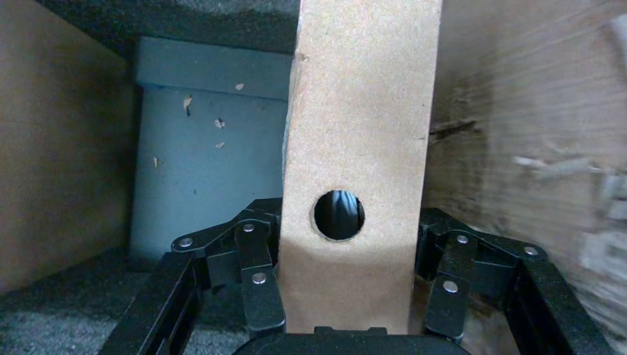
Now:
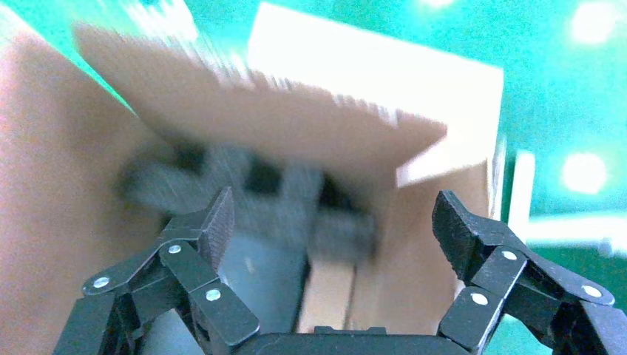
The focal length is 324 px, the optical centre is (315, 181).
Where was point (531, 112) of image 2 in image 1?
out of view
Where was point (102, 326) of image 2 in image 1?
on the gripper
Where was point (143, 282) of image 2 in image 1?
on the gripper
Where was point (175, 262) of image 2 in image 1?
on the gripper
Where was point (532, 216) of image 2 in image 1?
out of view
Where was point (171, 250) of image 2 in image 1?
on the gripper
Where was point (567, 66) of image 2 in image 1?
out of view
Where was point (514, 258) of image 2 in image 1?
on the gripper
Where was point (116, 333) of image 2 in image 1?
on the gripper
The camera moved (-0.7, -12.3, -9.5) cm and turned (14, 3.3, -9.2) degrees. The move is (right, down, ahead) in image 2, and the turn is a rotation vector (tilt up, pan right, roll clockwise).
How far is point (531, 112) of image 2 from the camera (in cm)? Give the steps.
Match in image 1: out of view, so can't triangulate
Estimated depth ≈ 41.5 cm
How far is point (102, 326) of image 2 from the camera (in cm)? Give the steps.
Match in image 1: it moves with the camera, so can't triangulate
Estimated depth ≈ 7.4 cm
